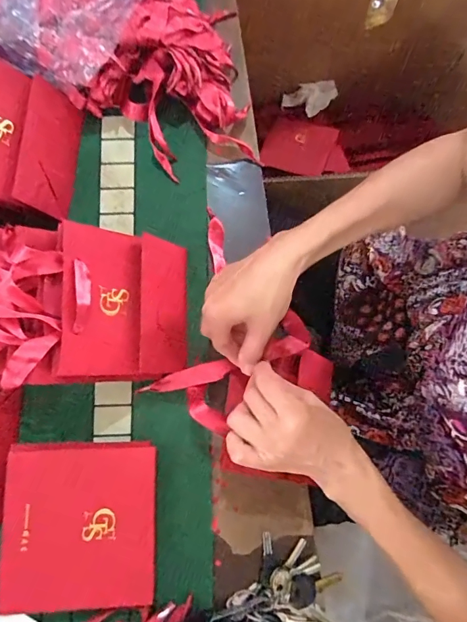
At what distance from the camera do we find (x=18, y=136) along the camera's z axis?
0.417m

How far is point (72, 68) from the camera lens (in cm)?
42.9

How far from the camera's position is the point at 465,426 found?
330 mm

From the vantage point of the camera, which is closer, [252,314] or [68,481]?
[252,314]

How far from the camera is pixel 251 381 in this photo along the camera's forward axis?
357mm

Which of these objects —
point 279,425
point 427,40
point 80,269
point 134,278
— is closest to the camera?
point 279,425

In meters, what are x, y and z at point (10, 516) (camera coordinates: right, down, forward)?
(-0.212, 0.196, 0.383)

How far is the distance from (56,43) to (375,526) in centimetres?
55.5

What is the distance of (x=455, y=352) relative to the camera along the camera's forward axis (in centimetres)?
35.3

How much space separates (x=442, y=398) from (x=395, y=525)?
118 millimetres

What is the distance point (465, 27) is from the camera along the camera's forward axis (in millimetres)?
773

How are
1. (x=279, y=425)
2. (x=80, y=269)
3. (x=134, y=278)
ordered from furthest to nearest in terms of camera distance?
(x=134, y=278) → (x=80, y=269) → (x=279, y=425)

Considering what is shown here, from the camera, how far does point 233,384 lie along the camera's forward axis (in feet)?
1.306

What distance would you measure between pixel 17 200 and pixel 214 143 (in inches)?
8.99

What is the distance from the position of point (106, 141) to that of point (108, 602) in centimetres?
48.2

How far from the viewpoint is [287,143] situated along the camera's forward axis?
864 millimetres

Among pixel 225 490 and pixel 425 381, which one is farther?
pixel 225 490

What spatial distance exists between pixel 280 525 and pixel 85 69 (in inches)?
20.68

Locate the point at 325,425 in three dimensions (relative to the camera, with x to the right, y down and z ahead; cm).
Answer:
(7.9, 9.7, 34.3)

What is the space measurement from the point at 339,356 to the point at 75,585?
1.320 feet

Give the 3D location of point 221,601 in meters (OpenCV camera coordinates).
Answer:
(-0.011, 0.291, 0.402)

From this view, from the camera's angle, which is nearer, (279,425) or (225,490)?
(279,425)

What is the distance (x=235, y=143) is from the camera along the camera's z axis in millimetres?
468
